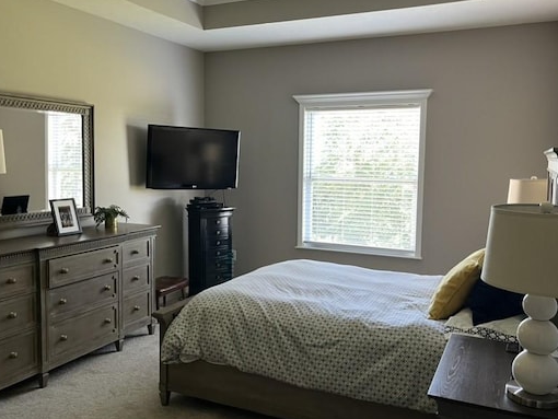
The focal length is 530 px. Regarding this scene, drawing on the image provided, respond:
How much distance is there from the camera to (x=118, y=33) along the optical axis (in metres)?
4.57

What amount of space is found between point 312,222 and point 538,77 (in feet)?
8.12

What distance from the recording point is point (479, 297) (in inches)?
107

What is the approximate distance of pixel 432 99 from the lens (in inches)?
191

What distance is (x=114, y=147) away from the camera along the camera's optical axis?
183 inches

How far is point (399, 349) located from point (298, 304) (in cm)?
64

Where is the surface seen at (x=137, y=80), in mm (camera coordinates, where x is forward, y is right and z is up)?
(4840, -1317, 1201)

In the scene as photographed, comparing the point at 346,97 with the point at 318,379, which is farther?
the point at 346,97

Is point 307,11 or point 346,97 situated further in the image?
point 346,97

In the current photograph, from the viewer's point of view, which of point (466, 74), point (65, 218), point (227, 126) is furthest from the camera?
point (227, 126)

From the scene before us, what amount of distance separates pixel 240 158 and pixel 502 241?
4324 mm

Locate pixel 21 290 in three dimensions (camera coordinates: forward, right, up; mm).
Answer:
(3287, -1618, -508)

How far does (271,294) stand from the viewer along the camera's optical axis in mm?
3187

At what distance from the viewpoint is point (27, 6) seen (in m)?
3.74

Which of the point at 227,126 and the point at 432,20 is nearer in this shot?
the point at 432,20

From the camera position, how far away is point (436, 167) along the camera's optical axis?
16.1ft

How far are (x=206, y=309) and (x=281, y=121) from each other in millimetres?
2895

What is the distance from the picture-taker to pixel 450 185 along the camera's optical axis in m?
4.85

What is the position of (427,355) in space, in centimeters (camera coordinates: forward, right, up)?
(256, 71, -70)

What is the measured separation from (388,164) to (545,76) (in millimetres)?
1516

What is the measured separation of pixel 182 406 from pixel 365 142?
3.06 meters

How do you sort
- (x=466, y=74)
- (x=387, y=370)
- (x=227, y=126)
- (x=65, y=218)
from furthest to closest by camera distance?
(x=227, y=126), (x=466, y=74), (x=65, y=218), (x=387, y=370)

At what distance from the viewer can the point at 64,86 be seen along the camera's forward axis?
4.09 metres
